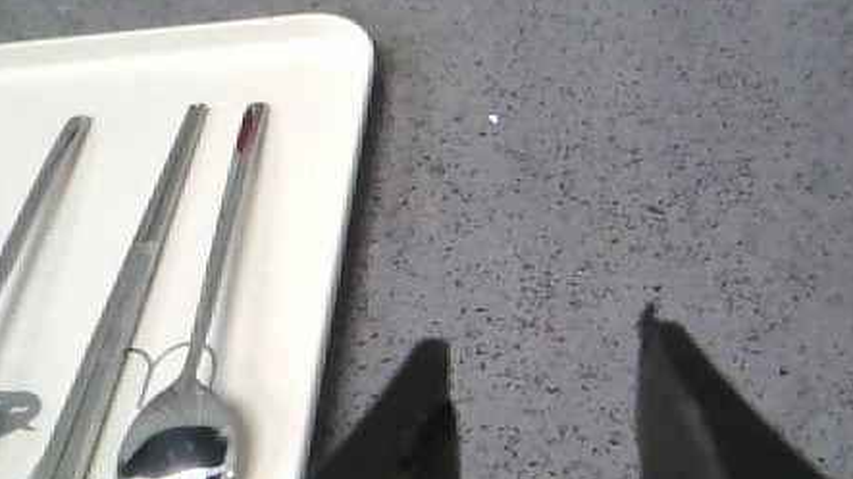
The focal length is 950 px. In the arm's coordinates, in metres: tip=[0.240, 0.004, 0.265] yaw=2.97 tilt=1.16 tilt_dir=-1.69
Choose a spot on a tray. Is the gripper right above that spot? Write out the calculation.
Tray: pixel (314, 202)
Where the gripper would land: below the image
Offset right in the image ≈ -0.107 m
Offset up in the image ≈ 0.177 m
Image right, in the arm's axes = (cos(yaw), sin(yaw)) = (cos(2.97), sin(2.97)) = (-0.985, 0.171)
Image up, in the arm's axes = (-sin(yaw), cos(yaw)) = (-0.171, -0.985)
Move = offset right × image right + offset up × image up = -0.107 × (-0.985, 0.171) + 0.177 × (-0.171, -0.985) = (0.075, -0.193) m
Goal = tip + move = (0.240, 0.004) + (0.075, -0.193) = (0.315, -0.189) m
Distance to move = √(0.075² + (-0.193)²) = 0.207 m
Lined up (within 0.02 m)? 0.207 ≥ 0.02, so no
